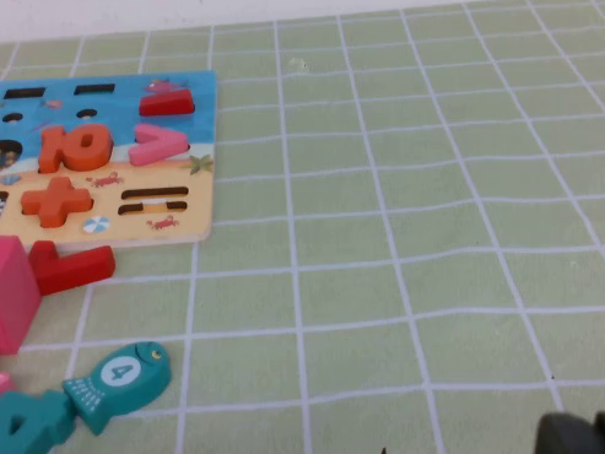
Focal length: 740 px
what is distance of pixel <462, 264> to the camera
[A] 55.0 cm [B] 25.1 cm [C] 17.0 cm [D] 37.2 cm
[D]
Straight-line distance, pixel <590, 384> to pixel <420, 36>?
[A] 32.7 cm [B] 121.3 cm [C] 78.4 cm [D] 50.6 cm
[A]
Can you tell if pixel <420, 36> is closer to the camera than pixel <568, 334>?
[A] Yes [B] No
[B]
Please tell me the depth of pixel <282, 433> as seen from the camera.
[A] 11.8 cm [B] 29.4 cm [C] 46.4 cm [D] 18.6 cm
[B]
